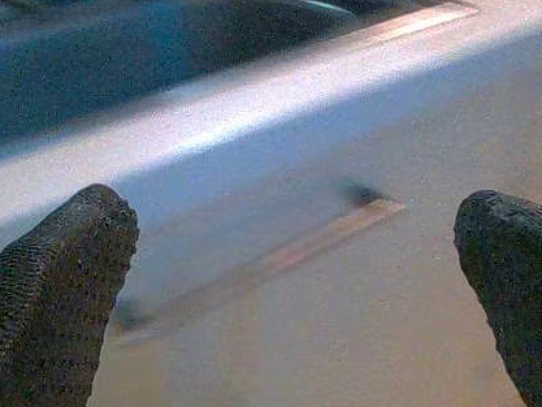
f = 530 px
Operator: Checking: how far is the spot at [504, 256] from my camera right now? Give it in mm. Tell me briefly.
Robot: Measured from the camera, the spot at [504, 256] is 85 millimetres away.
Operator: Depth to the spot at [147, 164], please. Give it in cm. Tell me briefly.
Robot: In camera coordinates, the spot at [147, 164] has a depth of 27.4 centimetres.
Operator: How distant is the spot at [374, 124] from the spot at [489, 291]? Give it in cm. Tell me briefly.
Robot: Measured point to point, the spot at [489, 291] and the spot at [374, 124] are 28.1 centimetres apart.
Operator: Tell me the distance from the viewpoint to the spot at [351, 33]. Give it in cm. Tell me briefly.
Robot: The distance between the lens and the spot at [351, 33] is 42.6 centimetres.
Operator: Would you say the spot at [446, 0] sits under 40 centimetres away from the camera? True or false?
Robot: false
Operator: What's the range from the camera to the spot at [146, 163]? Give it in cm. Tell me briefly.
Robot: From the lens, the spot at [146, 163] is about 27.5 centimetres away.
